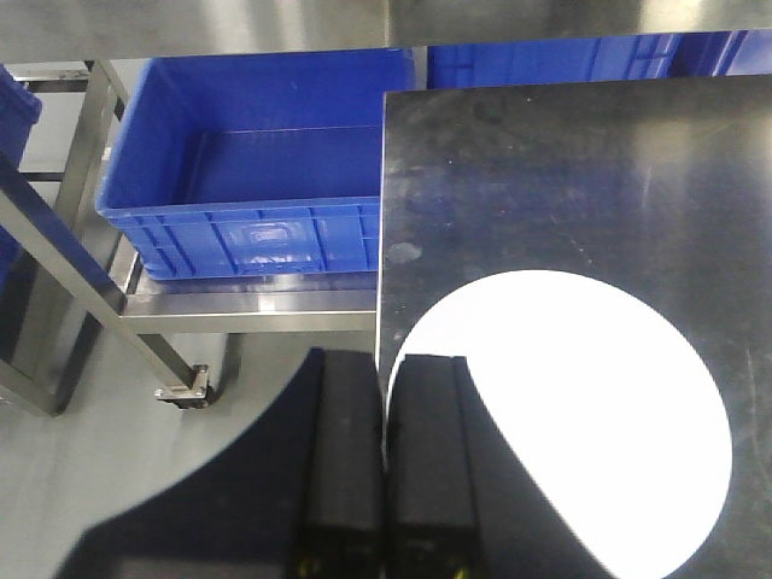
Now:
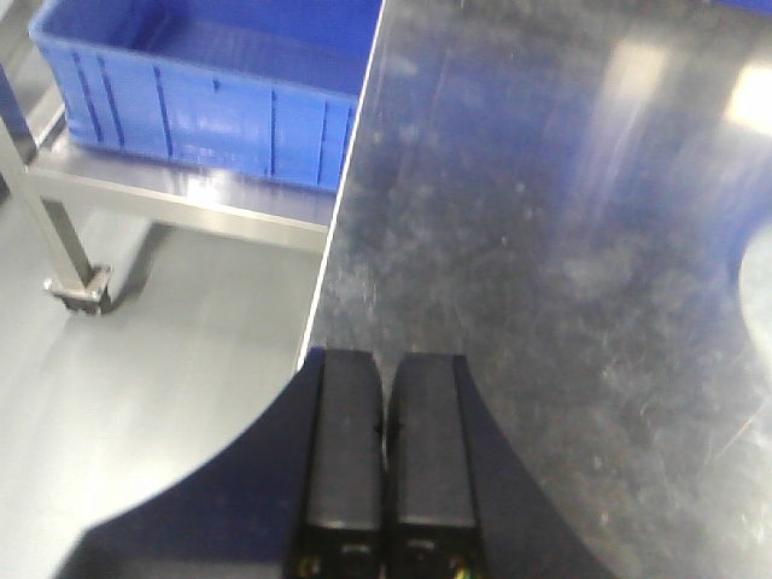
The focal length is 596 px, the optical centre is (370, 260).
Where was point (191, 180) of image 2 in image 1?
[258, 291]
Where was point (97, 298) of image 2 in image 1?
[202, 395]
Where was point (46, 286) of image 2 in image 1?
[158, 395]
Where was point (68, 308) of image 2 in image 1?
[179, 407]
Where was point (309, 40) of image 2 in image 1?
[333, 122]
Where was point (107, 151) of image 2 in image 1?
[182, 279]
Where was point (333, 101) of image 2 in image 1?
[365, 205]
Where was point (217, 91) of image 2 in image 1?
[262, 217]
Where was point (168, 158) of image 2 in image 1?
[234, 275]
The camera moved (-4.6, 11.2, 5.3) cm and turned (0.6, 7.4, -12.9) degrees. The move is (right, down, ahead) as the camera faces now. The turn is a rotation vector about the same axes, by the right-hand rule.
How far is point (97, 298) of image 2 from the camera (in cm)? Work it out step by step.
In image 1: (202, 395)
Lens distortion: small
Without the rotation = (202, 395) rotated by (-0.6, -7.4, 12.9) degrees = (87, 356)
Shift in y = 356 − 298 = 58 px
Pixels from centre = 356 − 260 = 96 px
Depth = (focal length × move down − pixels from centre × move ahead) ÷ shift = (596 × 11.2 − 96 × 5.3) ÷ 58 = (6675.2 − 508.8) ÷ 58 = 6166.4 ÷ 58 = 106.3 cm
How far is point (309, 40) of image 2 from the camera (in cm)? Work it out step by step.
In image 1: (333, 122)
Lens distortion: small
Without the rotation = (333, 122) rotated by (-0.6, -7.4, 12.9) degrees = (287, 113)
Shift in y = 113 − 40 = 73 px
Pixels from centre = 113 − 260 = -147 px
Depth = (focal length × move down − pixels from centre × move ahead) ÷ shift = (596 × 11.2 − (-147) × 5.3) ÷ 73 = (6675.2 − (-779.1)) ÷ 73 = 7454.3 ÷ 73 = 102.1 cm
